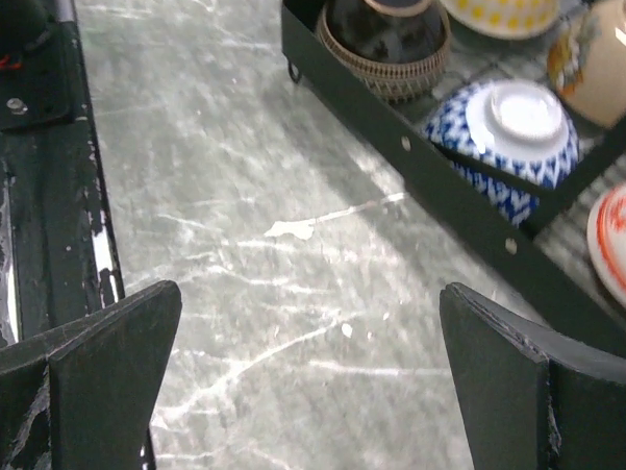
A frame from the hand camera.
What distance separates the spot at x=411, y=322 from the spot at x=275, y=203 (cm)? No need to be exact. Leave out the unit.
13
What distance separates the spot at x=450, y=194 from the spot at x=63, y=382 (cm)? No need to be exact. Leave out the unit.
26
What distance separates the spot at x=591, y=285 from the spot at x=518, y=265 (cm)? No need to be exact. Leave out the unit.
9
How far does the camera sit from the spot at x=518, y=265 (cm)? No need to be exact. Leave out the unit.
28
